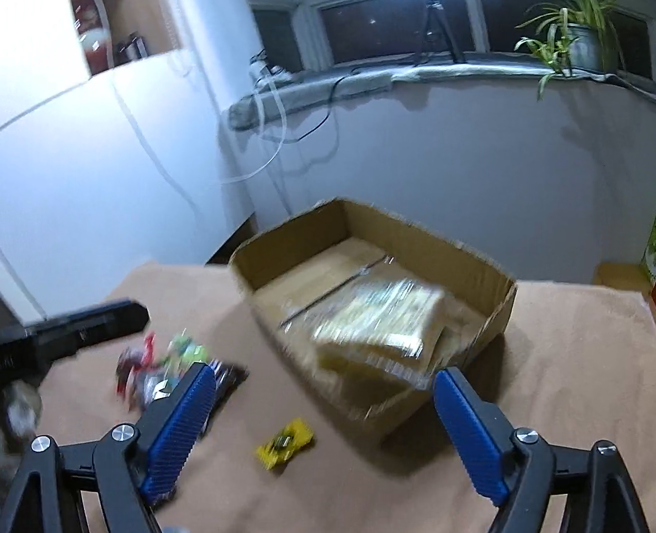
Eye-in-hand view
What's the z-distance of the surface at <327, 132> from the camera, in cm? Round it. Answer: Roughly 68 centimeters
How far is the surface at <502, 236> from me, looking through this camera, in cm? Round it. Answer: Roughly 67 centimeters
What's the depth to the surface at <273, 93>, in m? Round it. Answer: Roughly 0.65 meters
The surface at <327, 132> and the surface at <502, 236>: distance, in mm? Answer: Roughly 472 millimeters
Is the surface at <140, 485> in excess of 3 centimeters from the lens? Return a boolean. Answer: True
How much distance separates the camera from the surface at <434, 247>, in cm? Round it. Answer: Roughly 30 centimeters
